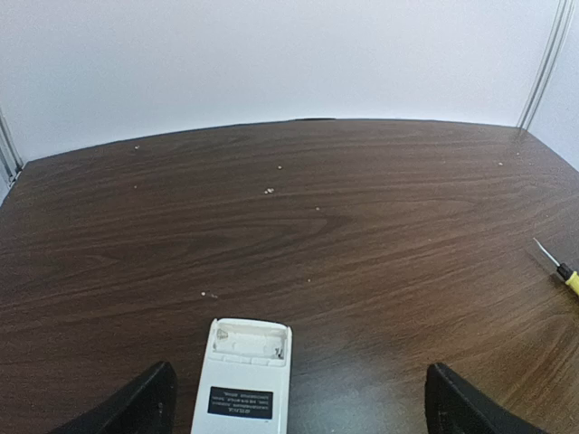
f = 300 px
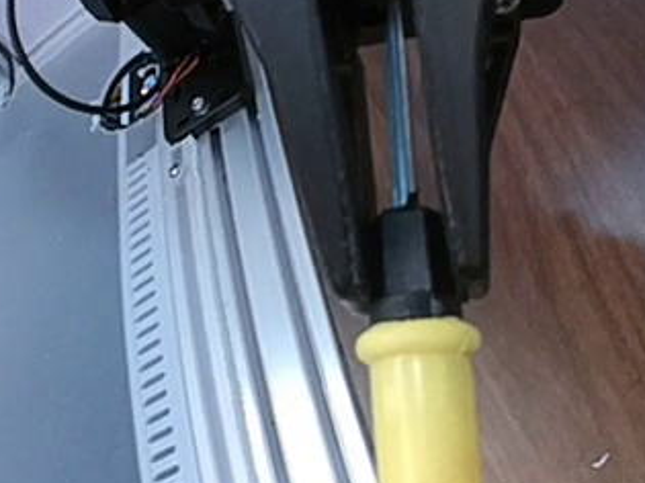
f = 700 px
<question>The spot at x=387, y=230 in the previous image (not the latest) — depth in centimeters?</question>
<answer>29.4</answer>
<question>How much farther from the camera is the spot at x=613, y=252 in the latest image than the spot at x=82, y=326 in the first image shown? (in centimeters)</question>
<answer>8.2</answer>
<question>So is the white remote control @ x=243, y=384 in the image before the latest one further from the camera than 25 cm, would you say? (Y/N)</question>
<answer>N.</answer>
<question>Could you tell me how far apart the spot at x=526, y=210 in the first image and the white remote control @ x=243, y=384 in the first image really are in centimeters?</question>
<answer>42.4</answer>
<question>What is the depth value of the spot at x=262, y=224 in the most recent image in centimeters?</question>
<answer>38.5</answer>
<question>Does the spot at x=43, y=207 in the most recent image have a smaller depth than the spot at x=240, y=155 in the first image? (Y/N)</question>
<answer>N.</answer>
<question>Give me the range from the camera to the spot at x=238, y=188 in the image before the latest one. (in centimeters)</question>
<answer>32.3</answer>
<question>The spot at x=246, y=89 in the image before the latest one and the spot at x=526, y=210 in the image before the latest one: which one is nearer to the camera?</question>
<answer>spot at x=526, y=210 in the image before the latest one</answer>
